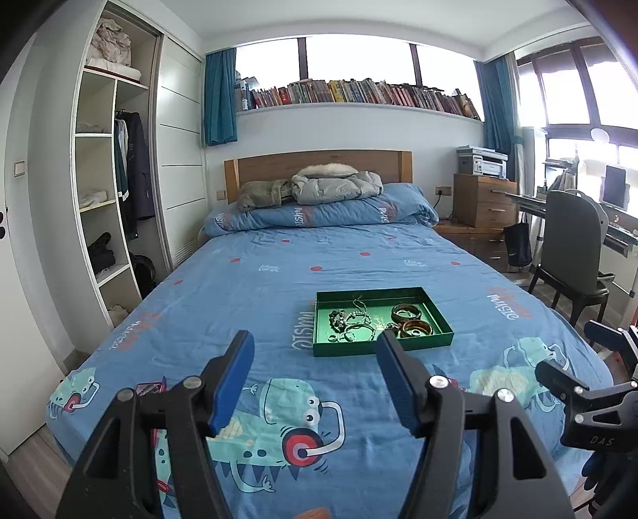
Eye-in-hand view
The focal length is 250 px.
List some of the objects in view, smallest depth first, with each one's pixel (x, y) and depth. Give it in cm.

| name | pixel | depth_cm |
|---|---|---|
| brown bracelet | [425, 328] | 51.3 |
| brown bracelet | [416, 312] | 58.0 |
| green tray | [379, 303] | 64.1 |
| black bag | [144, 271] | 134.6 |
| black bag | [516, 236] | 143.9 |
| grey jacket | [315, 189] | 147.8 |
| blue pillow | [402, 202] | 151.7 |
| white printer | [475, 160] | 155.4 |
| wooden drawer cabinet | [479, 201] | 158.4 |
| book | [333, 85] | 165.9 |
| teal curtain | [220, 121] | 167.5 |
| wooden drawer cabinet | [487, 244] | 169.4 |
| book | [284, 96] | 170.7 |

